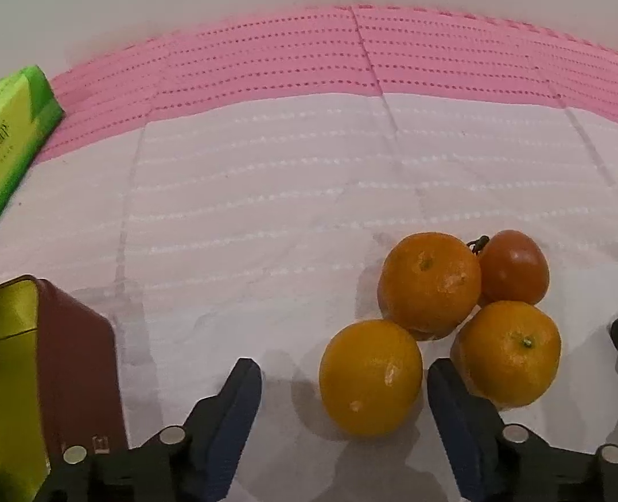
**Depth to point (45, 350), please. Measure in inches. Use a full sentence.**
The distance between the lens and point (45, 350) is 3.7 in.

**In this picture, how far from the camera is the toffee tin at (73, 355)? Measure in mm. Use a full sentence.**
The camera sees the toffee tin at (73, 355) at a depth of 109 mm.

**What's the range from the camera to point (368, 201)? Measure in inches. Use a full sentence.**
The range from the camera to point (368, 201) is 6.7 in.

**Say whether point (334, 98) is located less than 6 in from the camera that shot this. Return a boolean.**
False

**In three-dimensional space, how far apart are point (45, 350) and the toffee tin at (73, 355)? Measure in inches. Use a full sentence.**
Going straight from point (45, 350) to the toffee tin at (73, 355) covers 0.7 in.

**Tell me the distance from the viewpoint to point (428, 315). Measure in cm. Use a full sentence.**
Point (428, 315) appears at a camera distance of 11.7 cm.

